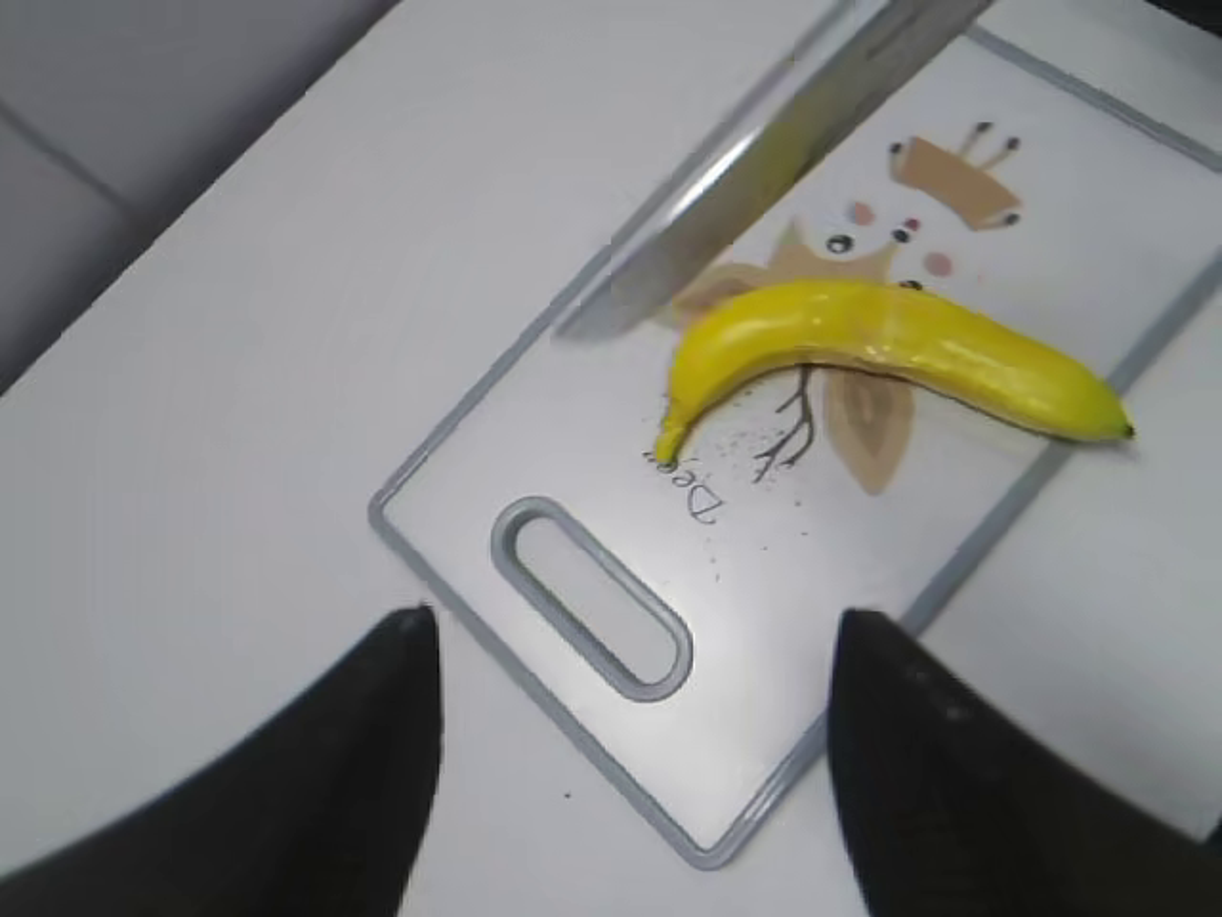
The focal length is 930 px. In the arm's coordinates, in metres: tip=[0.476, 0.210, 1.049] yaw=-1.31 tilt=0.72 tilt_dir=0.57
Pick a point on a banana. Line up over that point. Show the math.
Banana: at (902, 333)
Spot straight below the gripper: (803, 726)
Offset right in the picture ≈ 0.049 m
Offset up in the picture ≈ 0.149 m
Picture right, in the arm's axes = (cos(yaw), sin(yaw)) = (cos(-1.31), sin(-1.31)) = (0.258, -0.966)
Picture up, in the arm's axes = (-sin(yaw), cos(yaw)) = (0.966, 0.258)
Move = offset right * picture right + offset up * picture up = 0.049 * (0.258, -0.966) + 0.149 * (0.966, 0.258) = (0.157, -0.009) m
Goal = tip + move = (0.476, 0.210) + (0.157, -0.009) = (0.633, 0.201) m
Distance to move = sqrt(0.157^2 + (-0.009)^2) = 0.157 m
Lined up already (within 0.02 m)? 0.157 >= 0.02, so no
